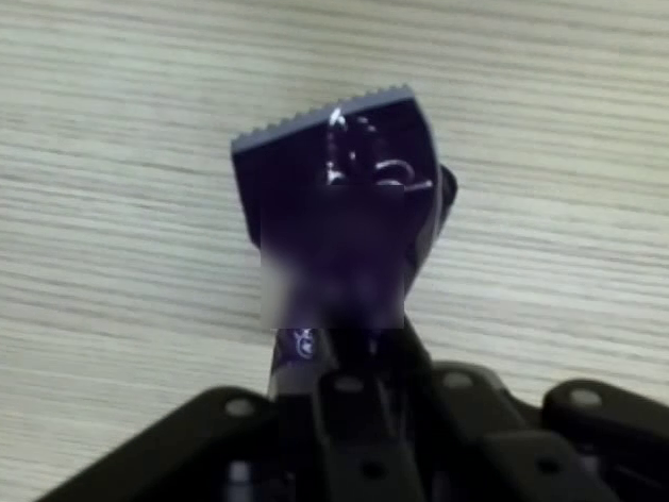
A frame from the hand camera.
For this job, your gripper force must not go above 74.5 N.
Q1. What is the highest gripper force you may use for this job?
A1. The highest gripper force I may use is 74.5 N.

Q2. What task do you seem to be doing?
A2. I seem to be grasping a dark, shiny object over a flat surface.

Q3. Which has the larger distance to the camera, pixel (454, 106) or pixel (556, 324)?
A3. Pixel (556, 324)

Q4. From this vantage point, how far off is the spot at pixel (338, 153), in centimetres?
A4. Approx. 14.1 centimeters

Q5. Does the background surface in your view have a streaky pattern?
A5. Yes, it does

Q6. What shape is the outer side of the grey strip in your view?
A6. Jagged, with small teeth

